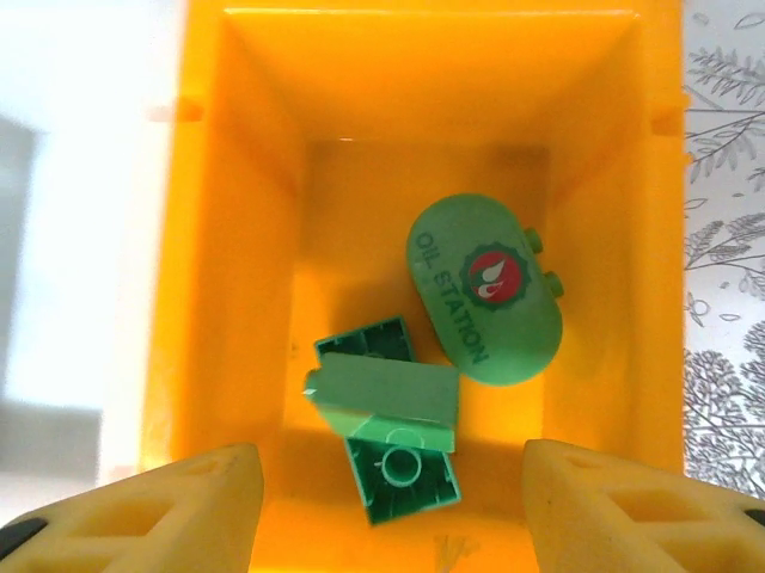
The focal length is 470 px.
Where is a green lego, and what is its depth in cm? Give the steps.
Position in the image: (484, 289)
Edges: (450, 197), (529, 377)
Size in the image = √((529 - 450)² + (377 - 197)²) = 197 px
Real size ≈ 6.2 cm
Depth = focal length × real size / size in the image = 470 × 6.2 / 197 = 14.8 cm
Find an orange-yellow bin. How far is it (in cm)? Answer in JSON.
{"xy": [332, 116], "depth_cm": 16.6}
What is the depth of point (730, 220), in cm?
17.6
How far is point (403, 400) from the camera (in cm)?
12.5
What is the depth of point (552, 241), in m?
0.17
